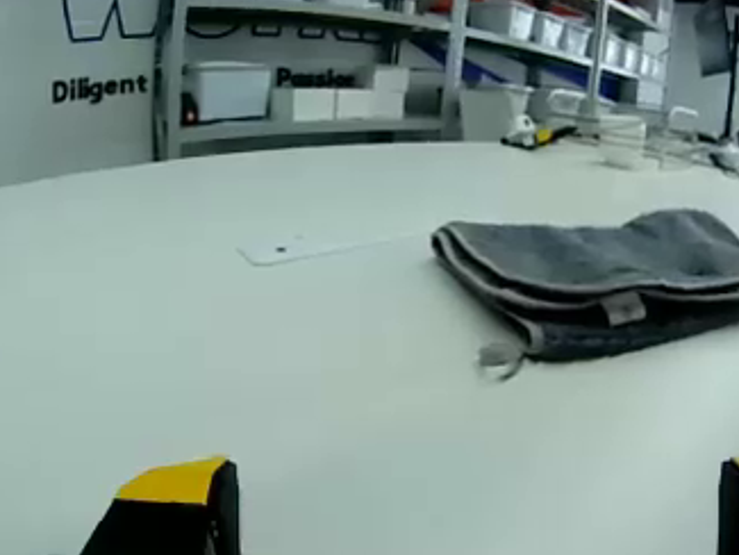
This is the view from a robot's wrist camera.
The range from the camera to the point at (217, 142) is 8.2 feet.
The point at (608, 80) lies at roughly 13.9 feet from the camera.
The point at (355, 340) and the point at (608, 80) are 16.6 feet apart.
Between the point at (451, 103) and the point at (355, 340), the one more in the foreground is the point at (355, 340).
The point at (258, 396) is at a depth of 0.8 feet.
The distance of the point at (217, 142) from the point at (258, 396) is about 8.3 feet.
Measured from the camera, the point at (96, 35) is 6.4 feet away.
